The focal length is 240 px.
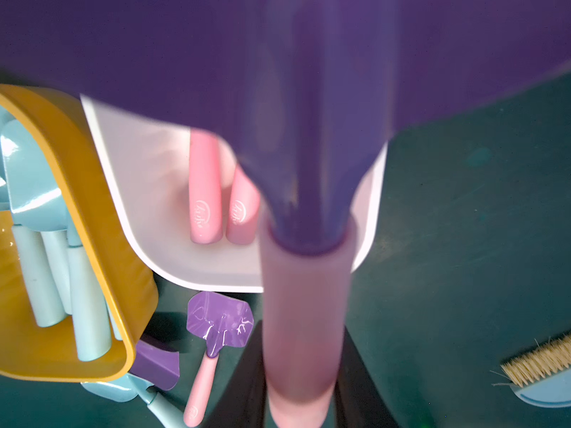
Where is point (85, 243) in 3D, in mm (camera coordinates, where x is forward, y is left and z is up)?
(165, 134, -18)

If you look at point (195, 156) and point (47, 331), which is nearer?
point (195, 156)

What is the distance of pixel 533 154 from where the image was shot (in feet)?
0.609

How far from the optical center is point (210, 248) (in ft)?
0.632

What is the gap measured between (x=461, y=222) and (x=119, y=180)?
268 millimetres

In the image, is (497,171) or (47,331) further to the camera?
(47,331)

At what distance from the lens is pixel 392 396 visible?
1.052 feet

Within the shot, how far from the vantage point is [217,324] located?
0.279 meters

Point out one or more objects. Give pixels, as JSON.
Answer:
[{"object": "held purple shovel", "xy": [303, 178]}]

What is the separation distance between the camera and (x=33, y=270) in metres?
0.232

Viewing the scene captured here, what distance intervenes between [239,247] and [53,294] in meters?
0.200

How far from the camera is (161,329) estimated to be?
0.986 ft

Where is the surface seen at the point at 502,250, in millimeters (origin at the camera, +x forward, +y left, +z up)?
(222, -204, -32)

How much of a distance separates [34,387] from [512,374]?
24.67 inches

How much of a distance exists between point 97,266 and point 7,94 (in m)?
0.105

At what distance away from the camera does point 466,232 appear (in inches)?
8.54

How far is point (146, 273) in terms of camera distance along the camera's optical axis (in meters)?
0.241

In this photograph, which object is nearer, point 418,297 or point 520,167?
point 520,167
